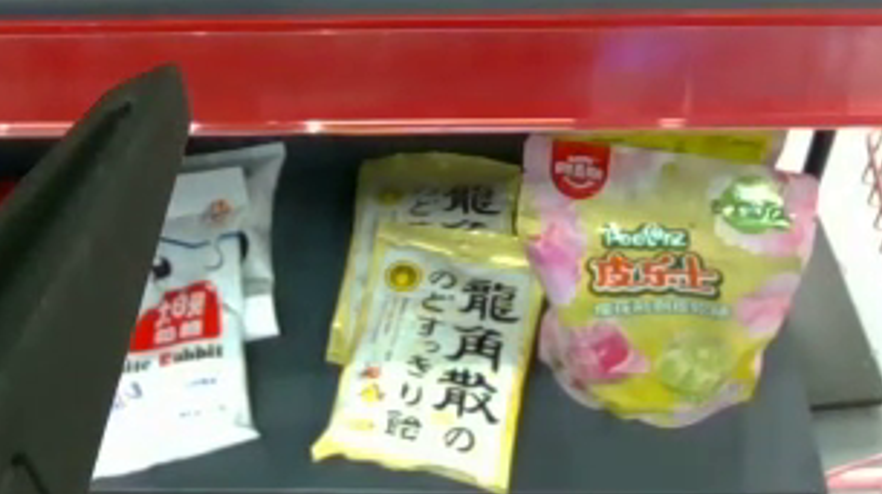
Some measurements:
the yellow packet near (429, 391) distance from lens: 672 mm
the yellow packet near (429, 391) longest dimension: 183 mm
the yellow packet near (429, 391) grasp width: 120 mm
